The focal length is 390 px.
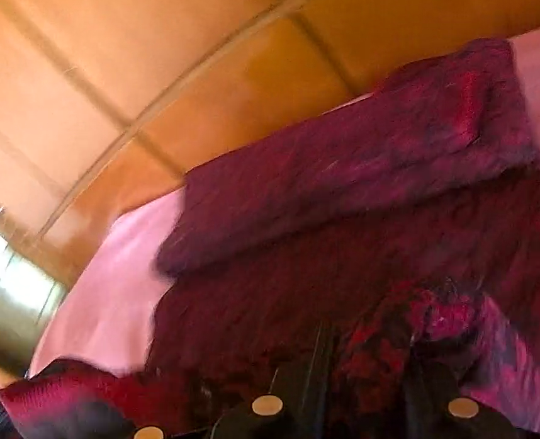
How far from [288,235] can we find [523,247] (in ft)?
0.618

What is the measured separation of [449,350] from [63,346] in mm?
797

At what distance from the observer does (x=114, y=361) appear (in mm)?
481

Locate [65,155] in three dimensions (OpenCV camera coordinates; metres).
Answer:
(-0.467, -0.145, 0.777)

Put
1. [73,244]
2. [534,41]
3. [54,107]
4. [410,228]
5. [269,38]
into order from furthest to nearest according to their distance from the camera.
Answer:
1. [73,244]
2. [54,107]
3. [269,38]
4. [534,41]
5. [410,228]

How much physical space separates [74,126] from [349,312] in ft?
2.308

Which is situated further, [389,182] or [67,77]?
[67,77]

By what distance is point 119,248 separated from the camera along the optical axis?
782 millimetres

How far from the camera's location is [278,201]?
30.4 centimetres

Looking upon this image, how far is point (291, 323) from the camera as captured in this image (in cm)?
25.1

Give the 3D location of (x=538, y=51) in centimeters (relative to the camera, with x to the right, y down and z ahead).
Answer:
(25.9, -17.8, 29.4)

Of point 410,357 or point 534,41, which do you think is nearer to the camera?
point 410,357

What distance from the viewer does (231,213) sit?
343 millimetres

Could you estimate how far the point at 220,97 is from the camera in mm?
589

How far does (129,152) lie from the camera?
2.399ft

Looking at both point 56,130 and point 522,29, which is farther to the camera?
point 56,130

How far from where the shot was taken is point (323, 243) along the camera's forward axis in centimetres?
27.8

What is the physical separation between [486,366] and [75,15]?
67.2cm

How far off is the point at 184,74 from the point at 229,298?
394 millimetres

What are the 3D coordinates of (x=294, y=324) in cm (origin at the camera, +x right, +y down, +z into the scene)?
(1.5, 6.8, 24.8)

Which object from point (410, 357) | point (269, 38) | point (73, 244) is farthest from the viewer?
point (73, 244)

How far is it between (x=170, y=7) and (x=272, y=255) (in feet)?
1.304

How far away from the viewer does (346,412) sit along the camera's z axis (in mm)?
86
